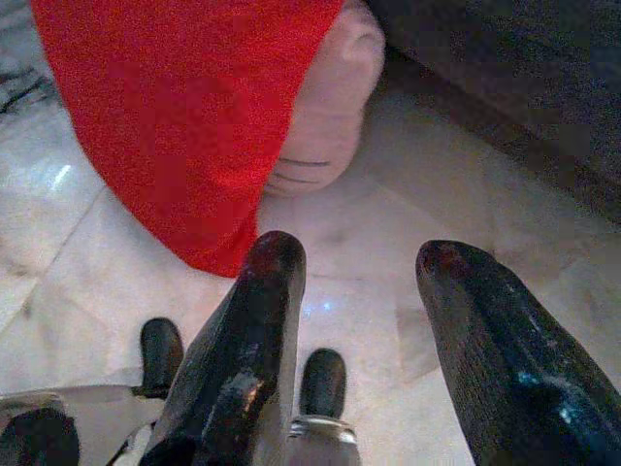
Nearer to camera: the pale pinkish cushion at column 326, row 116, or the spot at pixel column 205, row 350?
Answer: Looks like the spot at pixel column 205, row 350.
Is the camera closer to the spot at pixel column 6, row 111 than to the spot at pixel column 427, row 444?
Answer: no
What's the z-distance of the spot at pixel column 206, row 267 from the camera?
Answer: Roughly 0.640 metres from the viewpoint.
